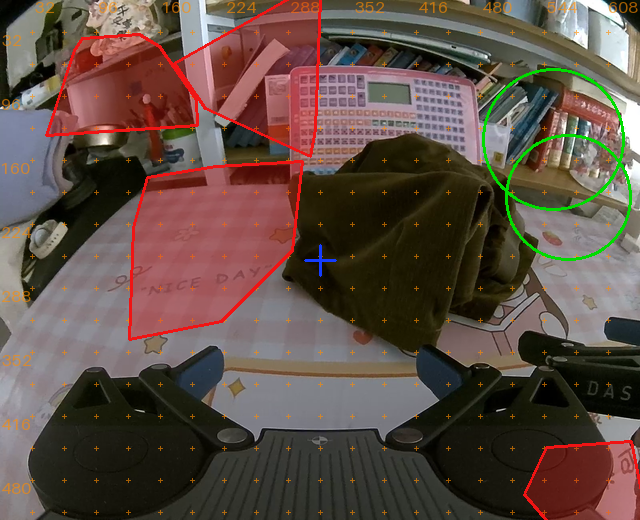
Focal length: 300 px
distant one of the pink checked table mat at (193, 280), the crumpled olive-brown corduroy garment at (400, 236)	the pink checked table mat
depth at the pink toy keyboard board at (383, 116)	40.2 cm
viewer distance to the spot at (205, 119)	41.2 cm
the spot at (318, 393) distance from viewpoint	20.4 cm
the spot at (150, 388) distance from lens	7.4 cm
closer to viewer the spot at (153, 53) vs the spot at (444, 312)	the spot at (444, 312)
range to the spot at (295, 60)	41.4 cm
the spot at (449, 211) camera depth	17.3 cm
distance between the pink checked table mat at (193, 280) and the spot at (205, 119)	28.6 cm
